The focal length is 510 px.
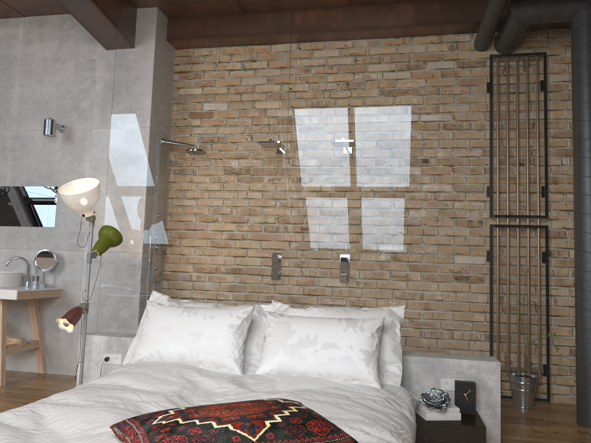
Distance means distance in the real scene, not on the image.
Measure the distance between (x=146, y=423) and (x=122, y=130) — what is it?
2.80 meters

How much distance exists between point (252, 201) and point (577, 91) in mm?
2491

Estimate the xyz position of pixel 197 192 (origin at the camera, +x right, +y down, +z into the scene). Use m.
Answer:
(-0.73, -0.21, 3.78)

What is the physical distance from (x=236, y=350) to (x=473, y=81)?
2.35m

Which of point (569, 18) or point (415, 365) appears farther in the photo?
point (569, 18)

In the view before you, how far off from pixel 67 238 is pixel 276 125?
232 cm

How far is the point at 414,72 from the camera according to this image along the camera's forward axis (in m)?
3.55

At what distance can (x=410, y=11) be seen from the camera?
3.60m

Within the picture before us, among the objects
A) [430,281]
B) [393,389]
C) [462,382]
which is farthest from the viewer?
[430,281]

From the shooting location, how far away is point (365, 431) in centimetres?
201

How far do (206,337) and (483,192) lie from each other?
201cm

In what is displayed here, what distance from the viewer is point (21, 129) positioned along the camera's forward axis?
16.0 ft

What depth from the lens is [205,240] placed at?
374cm

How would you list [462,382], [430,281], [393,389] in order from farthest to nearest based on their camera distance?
[430,281], [462,382], [393,389]

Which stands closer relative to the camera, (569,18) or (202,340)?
(202,340)

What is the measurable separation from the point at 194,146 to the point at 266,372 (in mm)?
1792

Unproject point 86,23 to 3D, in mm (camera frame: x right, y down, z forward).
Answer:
(-1784, -1690, 4364)

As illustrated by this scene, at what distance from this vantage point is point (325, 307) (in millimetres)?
3519

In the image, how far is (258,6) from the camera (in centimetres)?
383

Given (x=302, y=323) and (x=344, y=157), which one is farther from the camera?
(x=344, y=157)

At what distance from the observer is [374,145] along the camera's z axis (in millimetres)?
3558

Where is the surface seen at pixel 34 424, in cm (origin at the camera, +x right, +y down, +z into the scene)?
(-101, 78, 197)

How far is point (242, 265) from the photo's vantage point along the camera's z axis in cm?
366
